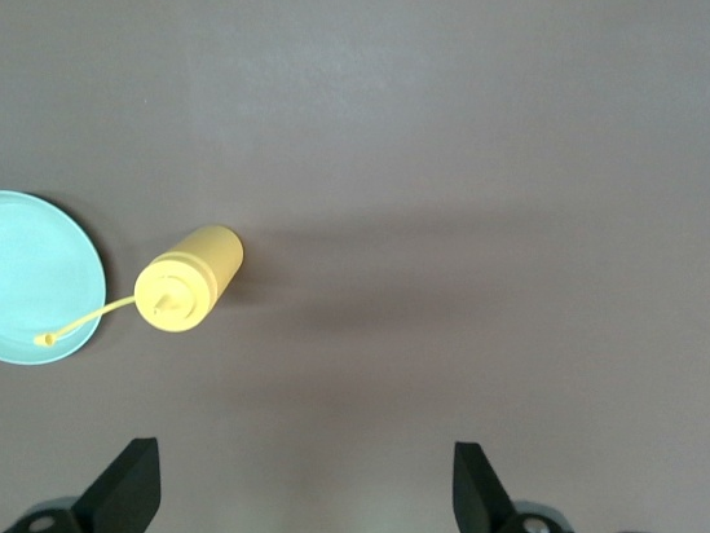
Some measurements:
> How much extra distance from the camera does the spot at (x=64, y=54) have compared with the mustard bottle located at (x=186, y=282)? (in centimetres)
By about 10.6 cm.
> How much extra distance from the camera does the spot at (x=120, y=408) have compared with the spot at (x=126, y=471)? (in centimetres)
By about 48.4 cm.
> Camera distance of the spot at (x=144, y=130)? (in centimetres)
Depth: 52.6 cm.
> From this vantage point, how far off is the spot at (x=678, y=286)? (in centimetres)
Roughly 58.2 cm.
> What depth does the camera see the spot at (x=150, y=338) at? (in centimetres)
58.6 cm, roughly.
